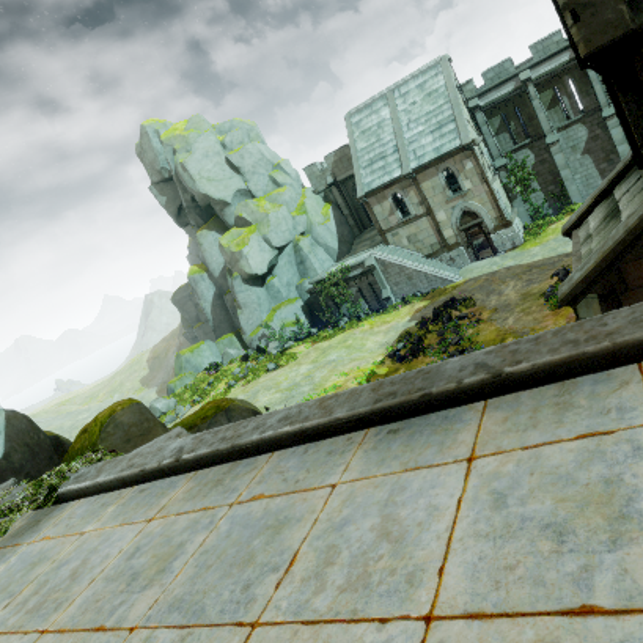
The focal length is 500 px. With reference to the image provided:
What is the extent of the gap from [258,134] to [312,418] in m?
40.5

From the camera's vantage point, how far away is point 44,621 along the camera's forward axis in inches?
205

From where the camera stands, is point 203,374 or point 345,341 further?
point 203,374

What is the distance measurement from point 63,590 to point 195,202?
130ft

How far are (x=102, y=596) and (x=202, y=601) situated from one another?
1.45 meters

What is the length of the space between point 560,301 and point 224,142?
37450mm

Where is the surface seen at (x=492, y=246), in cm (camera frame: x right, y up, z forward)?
(1141, 507, 3213)

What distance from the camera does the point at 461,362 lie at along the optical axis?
492cm

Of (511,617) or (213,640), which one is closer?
(511,617)

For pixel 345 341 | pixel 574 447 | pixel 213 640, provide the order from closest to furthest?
pixel 574 447 → pixel 213 640 → pixel 345 341

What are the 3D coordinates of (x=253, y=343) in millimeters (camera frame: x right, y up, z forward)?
(-4841, -1438, 38132)

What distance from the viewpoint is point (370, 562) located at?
3.48m

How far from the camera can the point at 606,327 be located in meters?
4.04

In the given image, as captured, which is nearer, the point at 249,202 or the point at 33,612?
the point at 33,612

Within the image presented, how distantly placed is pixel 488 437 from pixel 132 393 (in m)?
73.5

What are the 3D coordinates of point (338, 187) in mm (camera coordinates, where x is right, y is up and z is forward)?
(1470, 11023, 40250)

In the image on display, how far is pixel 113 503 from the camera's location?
7225 mm

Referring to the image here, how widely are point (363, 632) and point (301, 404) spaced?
3.34m

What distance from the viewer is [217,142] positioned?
4042cm

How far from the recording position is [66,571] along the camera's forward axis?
6002mm

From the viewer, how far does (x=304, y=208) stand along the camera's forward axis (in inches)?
1558

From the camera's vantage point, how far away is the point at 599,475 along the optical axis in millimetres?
3021

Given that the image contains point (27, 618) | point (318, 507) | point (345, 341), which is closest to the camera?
point (318, 507)
